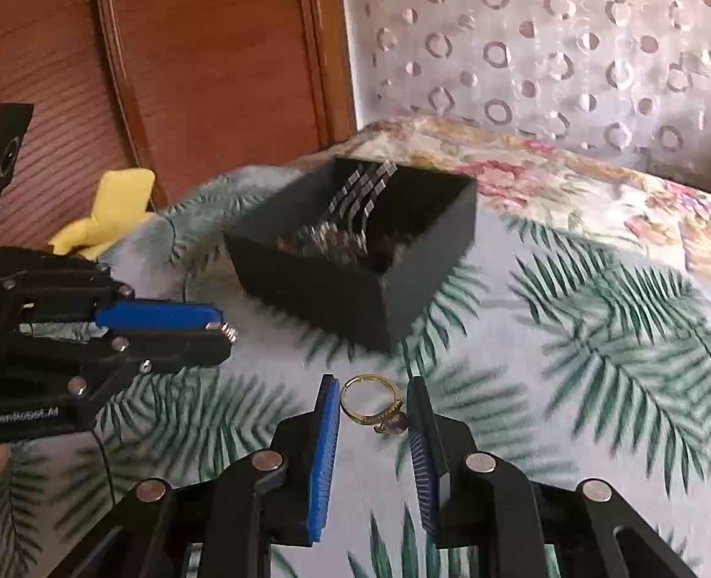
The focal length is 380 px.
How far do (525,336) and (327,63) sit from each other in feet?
4.502

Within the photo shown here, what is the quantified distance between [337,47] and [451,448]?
2339 mm

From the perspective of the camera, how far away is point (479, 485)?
7.2 cm

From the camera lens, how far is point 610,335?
196 millimetres

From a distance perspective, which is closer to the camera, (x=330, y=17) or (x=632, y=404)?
(x=632, y=404)

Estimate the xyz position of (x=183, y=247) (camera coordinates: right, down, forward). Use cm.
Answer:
(-16.9, -4.0, 34.8)

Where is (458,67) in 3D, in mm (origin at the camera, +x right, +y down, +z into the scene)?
(546, -1204, 1775)

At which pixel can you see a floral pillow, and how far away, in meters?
(562, 180), 0.988 meters

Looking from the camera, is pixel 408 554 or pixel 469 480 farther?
pixel 408 554

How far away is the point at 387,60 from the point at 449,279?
85.61 inches

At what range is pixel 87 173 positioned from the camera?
2.404 ft

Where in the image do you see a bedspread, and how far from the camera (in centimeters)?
(624, 348), 18.7 centimeters

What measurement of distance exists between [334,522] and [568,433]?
11.9cm

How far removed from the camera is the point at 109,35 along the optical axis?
1.984 feet

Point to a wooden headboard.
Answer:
(189, 30)

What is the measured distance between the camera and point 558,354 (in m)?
0.195

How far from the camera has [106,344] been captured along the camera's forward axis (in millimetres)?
120

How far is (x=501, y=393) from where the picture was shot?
18.4 cm

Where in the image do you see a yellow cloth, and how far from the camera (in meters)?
[114,211], 0.584 meters

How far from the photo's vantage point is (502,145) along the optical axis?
3.934ft

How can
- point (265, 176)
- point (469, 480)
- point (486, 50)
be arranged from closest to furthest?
point (469, 480) < point (265, 176) < point (486, 50)

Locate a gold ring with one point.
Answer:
[372, 400]
